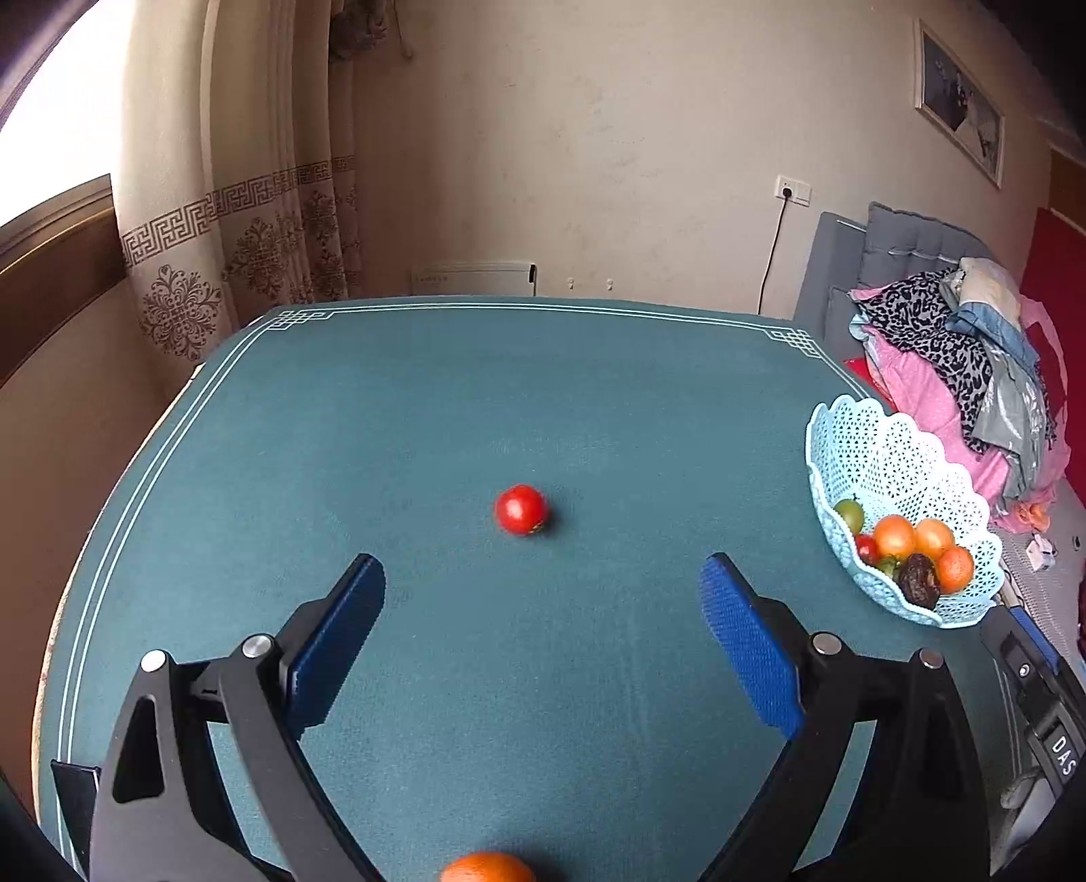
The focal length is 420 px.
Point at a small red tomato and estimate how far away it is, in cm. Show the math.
Pixel: (522, 507)
Endpoints: (503, 492), (540, 529)
Size in pixels = sqrt((540 - 503)^2 + (529 - 492)^2) = 52 px
Physical size: about 3.0 cm
Depth = focal length * physical size / size in pixels = 420 * 3.0 / 52 = 24.2 cm
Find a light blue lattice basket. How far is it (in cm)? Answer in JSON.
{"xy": [865, 454], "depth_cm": 28.6}
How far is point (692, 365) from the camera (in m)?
0.408
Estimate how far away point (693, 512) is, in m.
0.267
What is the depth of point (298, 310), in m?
0.469
